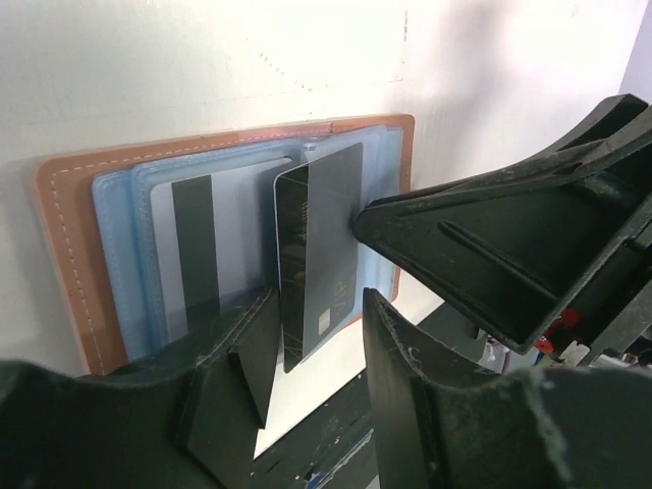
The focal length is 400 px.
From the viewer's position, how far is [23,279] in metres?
0.097

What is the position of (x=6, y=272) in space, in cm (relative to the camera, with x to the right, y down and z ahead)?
(-7.7, 0.6, 9.4)

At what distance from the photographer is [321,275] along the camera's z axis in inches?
6.50

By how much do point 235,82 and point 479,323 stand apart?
0.121 metres

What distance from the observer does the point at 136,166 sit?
10.3cm

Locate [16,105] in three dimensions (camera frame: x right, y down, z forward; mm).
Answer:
(-68, -31, 86)

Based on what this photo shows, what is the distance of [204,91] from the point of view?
11.6 cm

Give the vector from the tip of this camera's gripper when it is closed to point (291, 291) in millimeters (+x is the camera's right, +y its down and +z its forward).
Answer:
(-11, 1, 7)

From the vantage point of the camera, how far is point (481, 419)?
0.037 meters

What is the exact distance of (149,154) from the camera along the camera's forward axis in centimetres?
10.8

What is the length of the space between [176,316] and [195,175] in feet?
0.149

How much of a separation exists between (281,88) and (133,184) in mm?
61

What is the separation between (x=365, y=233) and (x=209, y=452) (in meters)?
0.112

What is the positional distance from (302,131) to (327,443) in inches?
7.74

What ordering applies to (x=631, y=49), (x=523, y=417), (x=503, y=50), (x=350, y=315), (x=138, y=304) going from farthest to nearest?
(x=631, y=49) > (x=503, y=50) > (x=350, y=315) > (x=138, y=304) > (x=523, y=417)

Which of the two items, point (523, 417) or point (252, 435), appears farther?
point (252, 435)

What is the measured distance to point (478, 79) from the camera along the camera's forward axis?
0.768ft

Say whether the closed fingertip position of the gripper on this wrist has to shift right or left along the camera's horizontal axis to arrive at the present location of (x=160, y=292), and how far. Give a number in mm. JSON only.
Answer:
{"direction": "left", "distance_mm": 46}

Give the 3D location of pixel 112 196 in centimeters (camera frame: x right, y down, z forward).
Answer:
(-5.5, -1.3, 10.1)

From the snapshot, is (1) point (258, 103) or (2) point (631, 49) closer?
(1) point (258, 103)

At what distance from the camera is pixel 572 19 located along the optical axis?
317 mm

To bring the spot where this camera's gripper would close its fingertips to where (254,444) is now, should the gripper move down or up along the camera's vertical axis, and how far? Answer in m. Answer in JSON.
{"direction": "down", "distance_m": 0.038}

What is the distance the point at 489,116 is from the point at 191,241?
0.222m

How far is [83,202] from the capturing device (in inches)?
3.88

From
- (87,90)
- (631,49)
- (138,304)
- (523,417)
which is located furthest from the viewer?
(631,49)

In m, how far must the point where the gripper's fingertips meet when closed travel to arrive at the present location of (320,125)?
0.063

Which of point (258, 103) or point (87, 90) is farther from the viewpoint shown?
point (258, 103)
